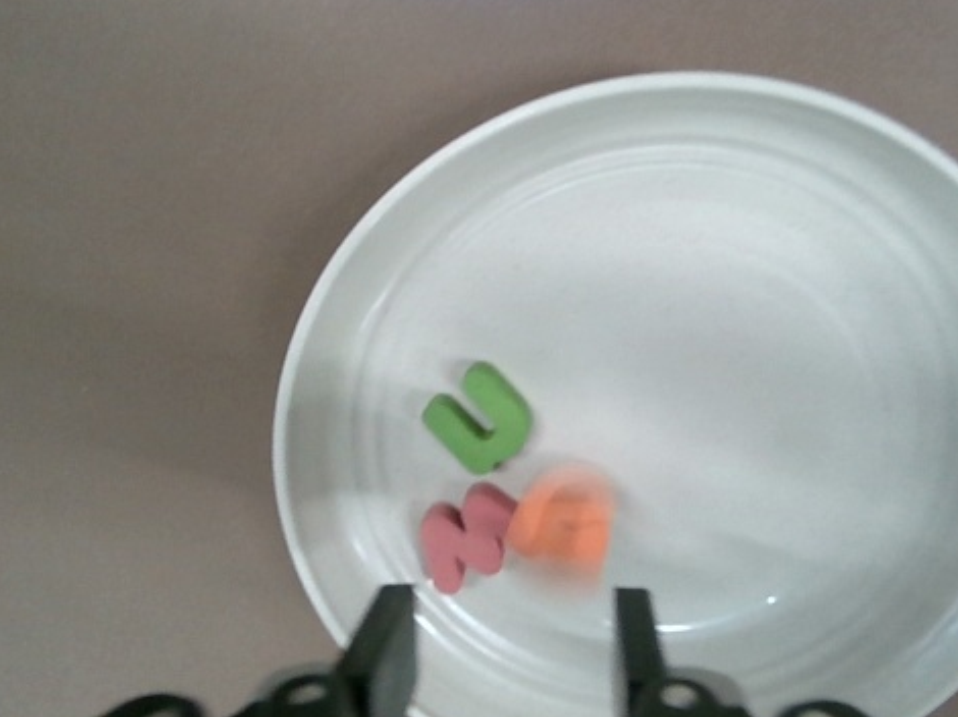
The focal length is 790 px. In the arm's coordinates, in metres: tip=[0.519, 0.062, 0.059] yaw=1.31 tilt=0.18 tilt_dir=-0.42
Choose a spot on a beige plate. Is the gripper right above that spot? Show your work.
Beige plate: at (828, 367)
Where the gripper would land: (534, 500)
Gap right in the picture: about 0.079 m
Gap up in the picture: about 0.039 m
Picture right, in the arm's axes = (cos(yaw), sin(yaw)) = (cos(1.31), sin(1.31)) = (0.258, 0.966)
Picture up, in the arm's axes = (-sin(yaw), cos(yaw)) = (-0.966, 0.258)
Move = gap right * picture right + gap up * picture up = 0.079 * (0.258, 0.966) + 0.039 * (-0.966, 0.258) = (-0.017, 0.086) m
Goal = tip + move = (0.519, 0.062) + (-0.017, 0.086) = (0.502, 0.148) m
Length of the move = sqrt((-0.017)^2 + 0.086^2) = 0.088 m
Lined up (within 0.02 m)? 0.088 >= 0.02, so no
